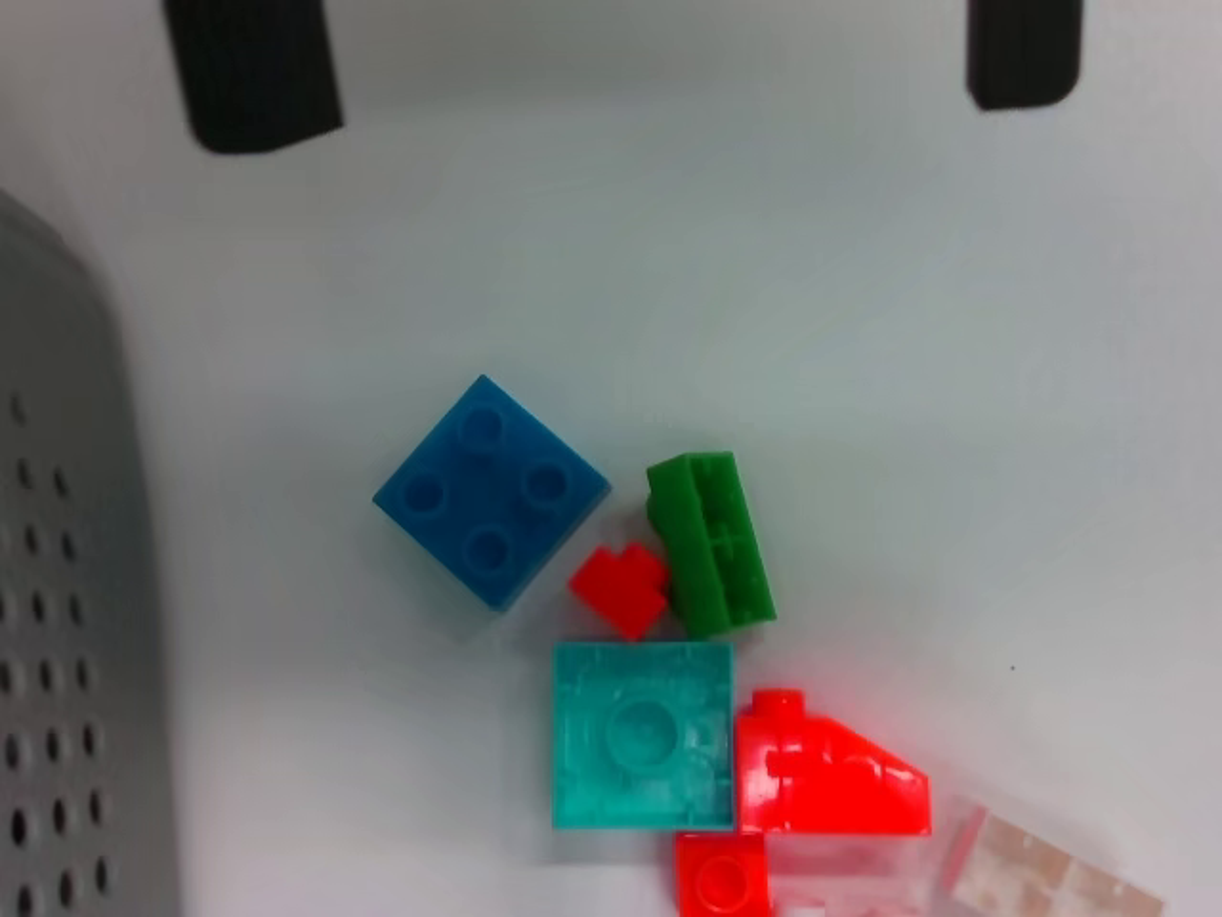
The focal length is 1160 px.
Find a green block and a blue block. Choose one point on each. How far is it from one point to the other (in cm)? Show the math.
Green block: at (697, 505), depth ≈ 19.9 cm
Blue block: at (489, 491), depth ≈ 20.6 cm
Difference across the image ≈ 3.6 cm
Depth difference = 20.6 − 19.9 = 0.7 cm
Straight-line distance = √(difference across the image² + depth difference²) = √(3.6² + 0.7²) = 3.7 cm
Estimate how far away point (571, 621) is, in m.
0.212
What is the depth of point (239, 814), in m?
0.211
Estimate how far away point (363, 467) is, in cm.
21.8
